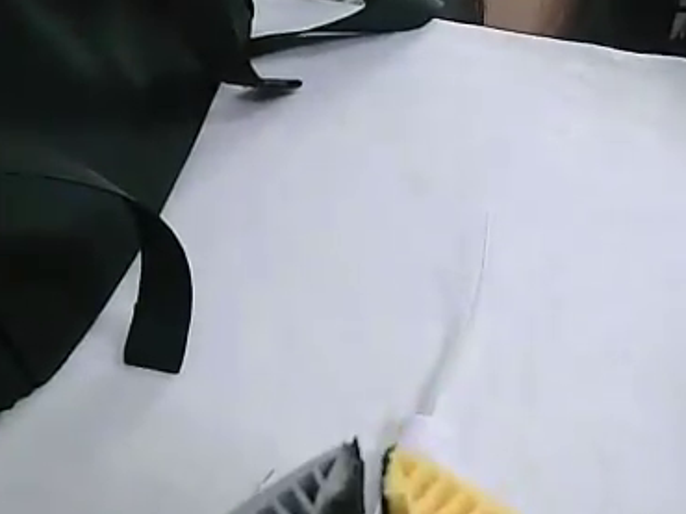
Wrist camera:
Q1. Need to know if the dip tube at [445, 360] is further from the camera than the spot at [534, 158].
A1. No.

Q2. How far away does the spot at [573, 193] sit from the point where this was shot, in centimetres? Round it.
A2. 38 centimetres from the camera.

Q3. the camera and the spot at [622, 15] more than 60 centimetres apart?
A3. Yes.

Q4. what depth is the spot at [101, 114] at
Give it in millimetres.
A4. Approximately 394 millimetres.

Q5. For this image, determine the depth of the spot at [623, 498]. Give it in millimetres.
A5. 266 millimetres, roughly.

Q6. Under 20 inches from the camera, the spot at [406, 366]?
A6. Yes.

